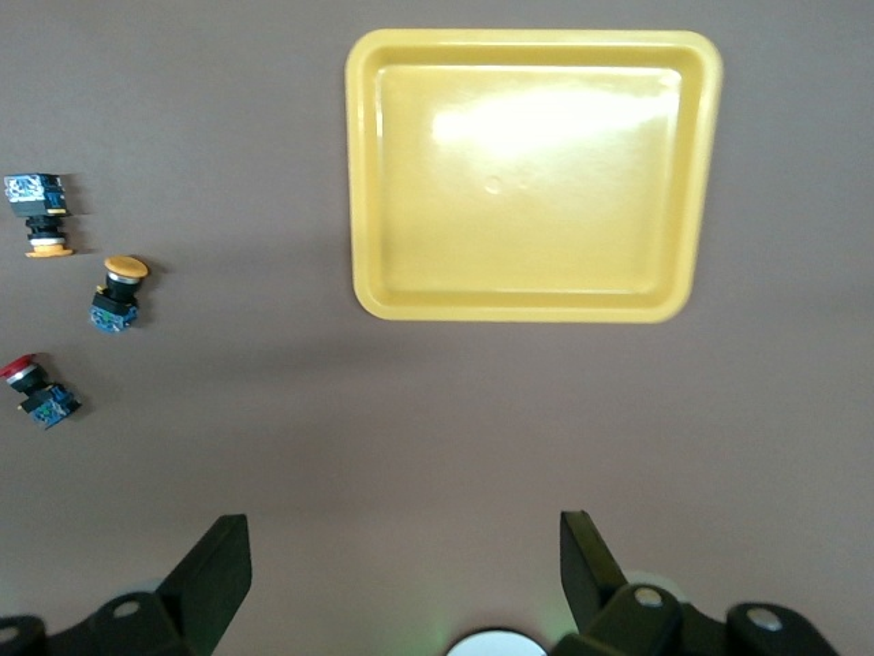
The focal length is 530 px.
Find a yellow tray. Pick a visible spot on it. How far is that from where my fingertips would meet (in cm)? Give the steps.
Where the fingertips would meet: pixel (405, 522), depth ~ 16.4 cm
Yellow tray: pixel (529, 164), depth ~ 51.3 cm
Forward = object depth - fingertip depth = 51.3 - 16.4 = 34.9 cm
Right of the fingertips ~ 9.7 cm
Down from the fingertips ~ -22.1 cm
Total distance = sqrt(forward**2 + right**2 + down**2) = sqrt(34.9**2 + 9.7**2 + (-22.1)**2) = 42.4 cm
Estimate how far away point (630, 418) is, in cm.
58.9
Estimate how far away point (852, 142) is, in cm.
50.1
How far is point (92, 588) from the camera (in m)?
0.673
